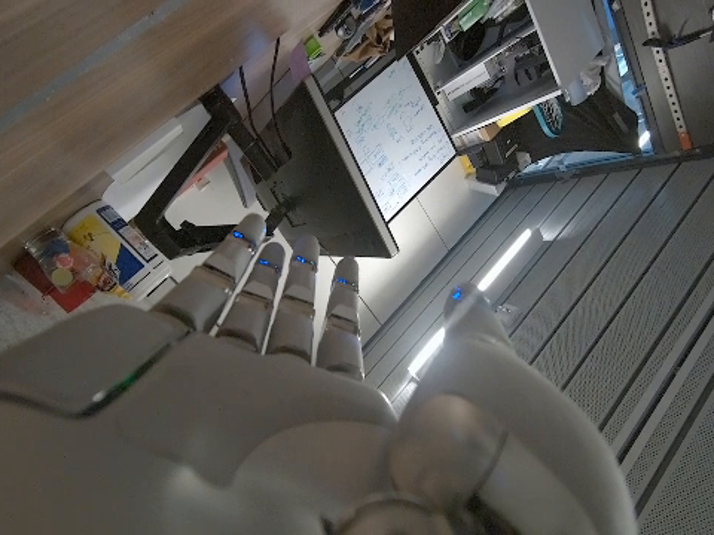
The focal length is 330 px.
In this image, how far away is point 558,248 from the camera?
7.170ft

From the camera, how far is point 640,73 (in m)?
1.96

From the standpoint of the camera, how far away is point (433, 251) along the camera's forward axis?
2919mm

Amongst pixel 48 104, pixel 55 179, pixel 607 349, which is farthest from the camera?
pixel 607 349

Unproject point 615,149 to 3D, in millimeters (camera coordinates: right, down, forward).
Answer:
(1738, -734, 2253)

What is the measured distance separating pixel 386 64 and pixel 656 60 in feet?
5.05

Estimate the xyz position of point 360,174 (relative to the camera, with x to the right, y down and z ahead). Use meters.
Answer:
(0.007, -0.175, 0.679)

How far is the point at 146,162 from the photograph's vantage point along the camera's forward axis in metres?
0.60

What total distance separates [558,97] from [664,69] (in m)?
0.54

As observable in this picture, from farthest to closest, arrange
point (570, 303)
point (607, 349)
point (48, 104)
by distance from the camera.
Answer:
point (570, 303) > point (607, 349) > point (48, 104)

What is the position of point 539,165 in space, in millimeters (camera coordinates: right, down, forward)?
(1609, -829, 2947)

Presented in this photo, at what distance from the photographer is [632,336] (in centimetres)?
147.3

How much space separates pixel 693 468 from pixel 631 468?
16.0cm

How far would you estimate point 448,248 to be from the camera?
2.98 meters

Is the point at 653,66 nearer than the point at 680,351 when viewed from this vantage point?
No

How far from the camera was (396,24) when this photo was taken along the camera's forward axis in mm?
914

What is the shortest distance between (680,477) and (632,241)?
4.002 feet

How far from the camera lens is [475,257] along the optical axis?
2.68m

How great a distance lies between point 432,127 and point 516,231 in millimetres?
1003

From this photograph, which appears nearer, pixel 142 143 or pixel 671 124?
pixel 142 143

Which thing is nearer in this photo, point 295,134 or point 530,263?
point 295,134

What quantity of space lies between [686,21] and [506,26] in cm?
87.1

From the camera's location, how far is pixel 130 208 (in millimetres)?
928
